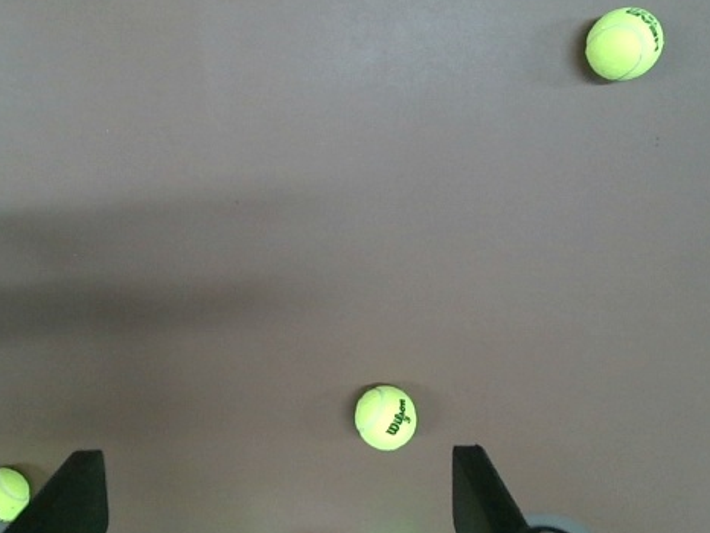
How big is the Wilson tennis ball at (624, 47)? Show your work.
True span ≈ 6.6 cm
Edge pixels: (624, 8), (624, 79)
Span in the image = 79 - 8 = 71 px
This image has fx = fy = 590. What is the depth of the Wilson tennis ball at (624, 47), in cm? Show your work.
Distance = focal length × true span / span in the image = 590 × 6.6 / 71 = 54.8 cm
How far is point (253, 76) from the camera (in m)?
0.604
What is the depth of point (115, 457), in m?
0.713
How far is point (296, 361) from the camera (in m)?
0.681
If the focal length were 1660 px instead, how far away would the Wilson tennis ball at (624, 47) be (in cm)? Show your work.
Distance = focal length × true span / span in the image = 1660 × 6.6 / 71 = 154.3 cm
